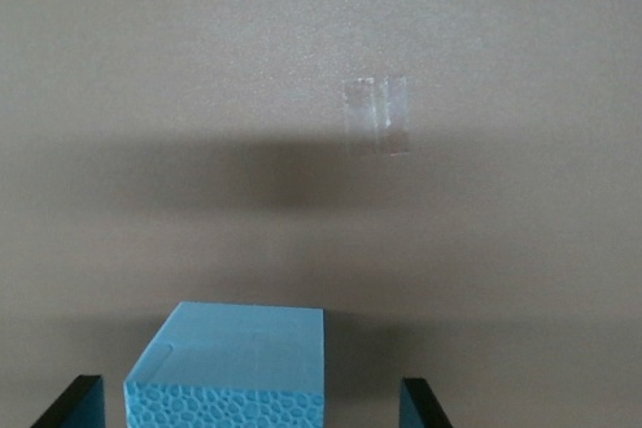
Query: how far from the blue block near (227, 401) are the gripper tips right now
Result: 0.9 cm
